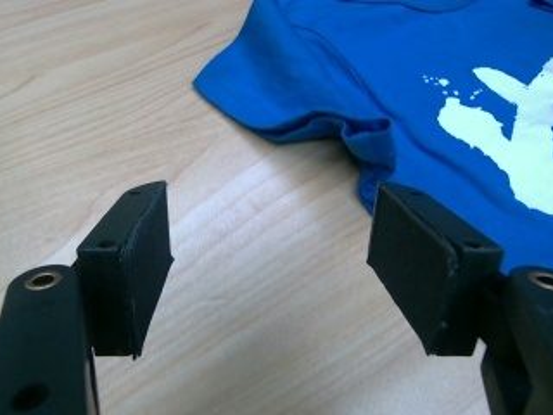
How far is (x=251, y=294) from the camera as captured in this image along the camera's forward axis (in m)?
0.148

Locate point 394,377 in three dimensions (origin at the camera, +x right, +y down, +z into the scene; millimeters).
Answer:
(42, 61, 138)

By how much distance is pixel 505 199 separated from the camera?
0.187 metres

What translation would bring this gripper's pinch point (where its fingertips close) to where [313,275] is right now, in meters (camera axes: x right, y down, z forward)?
(0.015, 0.026, 0.044)

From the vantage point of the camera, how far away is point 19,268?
14.2 centimetres

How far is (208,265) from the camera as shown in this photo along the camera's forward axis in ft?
0.502

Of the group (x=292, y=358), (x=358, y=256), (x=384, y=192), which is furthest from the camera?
(x=358, y=256)

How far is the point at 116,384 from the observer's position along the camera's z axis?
4.89 inches

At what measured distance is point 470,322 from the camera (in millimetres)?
80

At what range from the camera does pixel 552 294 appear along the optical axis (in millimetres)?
69

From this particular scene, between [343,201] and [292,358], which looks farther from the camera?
[343,201]

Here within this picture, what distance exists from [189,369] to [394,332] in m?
0.078

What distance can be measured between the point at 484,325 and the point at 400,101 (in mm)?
163

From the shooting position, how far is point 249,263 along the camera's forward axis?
0.155 m

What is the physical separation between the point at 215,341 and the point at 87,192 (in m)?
0.090

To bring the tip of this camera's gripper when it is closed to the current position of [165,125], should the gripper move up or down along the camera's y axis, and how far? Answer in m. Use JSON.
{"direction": "up", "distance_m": 0.045}

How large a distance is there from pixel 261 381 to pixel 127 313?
0.075m

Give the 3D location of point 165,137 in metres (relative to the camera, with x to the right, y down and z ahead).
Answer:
(-0.057, -0.036, 0.187)

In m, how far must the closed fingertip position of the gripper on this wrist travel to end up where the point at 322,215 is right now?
0.064

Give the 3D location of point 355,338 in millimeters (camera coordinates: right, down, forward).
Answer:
(29, 49, 144)

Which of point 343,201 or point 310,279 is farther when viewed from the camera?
point 343,201

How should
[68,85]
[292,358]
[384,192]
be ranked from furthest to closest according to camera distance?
[68,85], [292,358], [384,192]

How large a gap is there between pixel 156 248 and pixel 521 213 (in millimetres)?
169

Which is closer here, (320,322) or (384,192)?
(384,192)

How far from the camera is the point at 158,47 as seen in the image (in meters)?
0.226

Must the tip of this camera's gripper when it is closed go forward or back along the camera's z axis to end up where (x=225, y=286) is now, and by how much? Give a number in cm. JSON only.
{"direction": "forward", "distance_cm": 3.7}

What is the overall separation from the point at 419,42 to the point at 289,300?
19.4 cm
